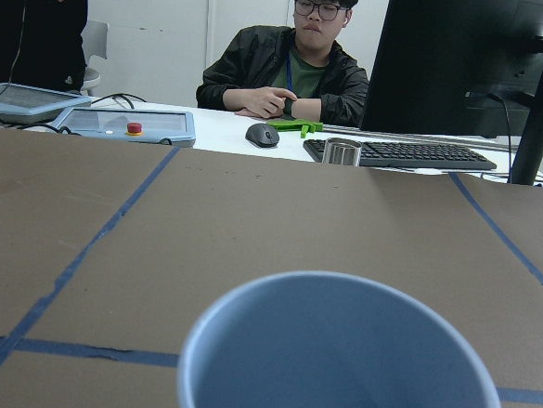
The range from the camera to the spot at pixel (x=470, y=155) is 1.04 m.
The seated person located at (x=293, y=72) appears at a camera distance of 1.37 m.
From the viewpoint of this photo, the spot at pixel (x=16, y=244) is 0.36 m away.
The distance between the lens and the spot at pixel (x=434, y=271) is 0.38 m.
Relative to the camera, the spot at pixel (x=348, y=235) sits at a depth of 0.43 m.
Along the optical axis, the spot at pixel (x=316, y=108) is offset behind the spot at pixel (x=103, y=122) by 0.24 m.
The distance from the camera to the spot at pixel (x=256, y=304) comes out to 0.16 m.
